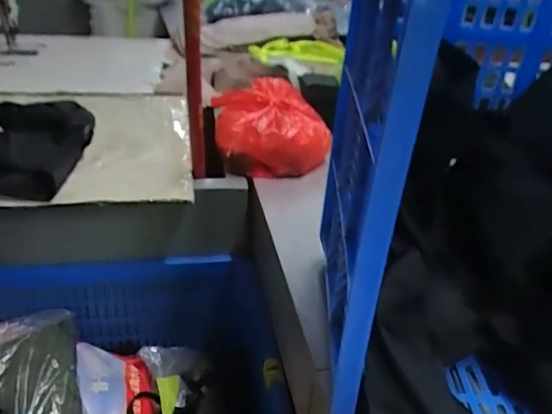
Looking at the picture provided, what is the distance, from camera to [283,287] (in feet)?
3.019

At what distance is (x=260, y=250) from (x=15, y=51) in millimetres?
891

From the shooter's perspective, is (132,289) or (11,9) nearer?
(132,289)

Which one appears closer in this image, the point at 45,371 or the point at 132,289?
the point at 45,371

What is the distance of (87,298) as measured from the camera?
0.845 metres

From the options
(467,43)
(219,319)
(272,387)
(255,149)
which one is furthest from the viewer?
(219,319)

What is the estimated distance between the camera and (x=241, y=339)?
0.938 m

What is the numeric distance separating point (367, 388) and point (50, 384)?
539 millimetres

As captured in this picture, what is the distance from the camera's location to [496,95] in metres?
0.553

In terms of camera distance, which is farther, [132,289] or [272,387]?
[132,289]

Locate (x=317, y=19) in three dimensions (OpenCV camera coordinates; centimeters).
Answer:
(11.8, -53.9, 143.0)

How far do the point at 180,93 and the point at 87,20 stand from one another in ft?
2.574

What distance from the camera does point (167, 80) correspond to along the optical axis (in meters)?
1.164

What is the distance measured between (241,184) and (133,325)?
1.075 feet

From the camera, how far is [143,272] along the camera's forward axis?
0.858 metres

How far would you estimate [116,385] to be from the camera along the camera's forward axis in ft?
2.612

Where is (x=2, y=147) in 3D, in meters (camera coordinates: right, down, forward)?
(-0.427, -0.093, 0.778)

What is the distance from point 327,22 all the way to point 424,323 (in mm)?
1249

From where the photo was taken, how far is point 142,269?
0.854 metres

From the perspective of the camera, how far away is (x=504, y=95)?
55.6 cm

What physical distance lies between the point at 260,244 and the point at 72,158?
337 mm

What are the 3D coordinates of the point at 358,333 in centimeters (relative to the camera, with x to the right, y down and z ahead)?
(5.7, 8.7, 34.3)

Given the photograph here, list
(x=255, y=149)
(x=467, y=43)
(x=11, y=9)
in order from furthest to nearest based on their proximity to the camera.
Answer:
(x=11, y=9), (x=255, y=149), (x=467, y=43)
